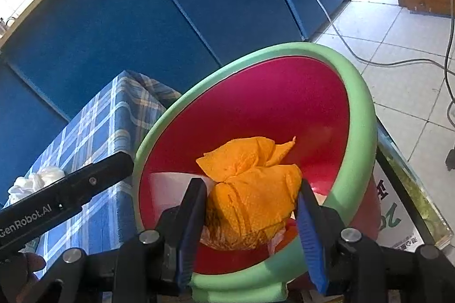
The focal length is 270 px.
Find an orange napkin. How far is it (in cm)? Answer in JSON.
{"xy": [251, 201], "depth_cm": 10.9}
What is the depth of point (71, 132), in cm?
39.9
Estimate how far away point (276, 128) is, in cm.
35.3
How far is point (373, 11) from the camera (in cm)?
108.4
